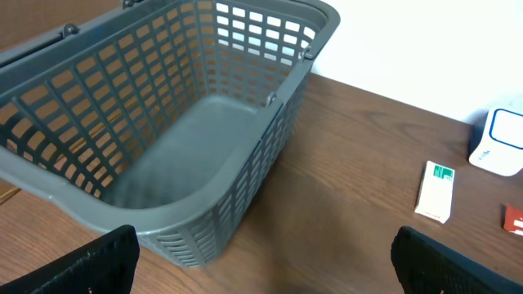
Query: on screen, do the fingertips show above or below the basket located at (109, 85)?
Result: below
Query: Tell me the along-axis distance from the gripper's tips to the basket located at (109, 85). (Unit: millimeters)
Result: 321
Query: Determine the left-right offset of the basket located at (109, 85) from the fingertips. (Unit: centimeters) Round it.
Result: left 23
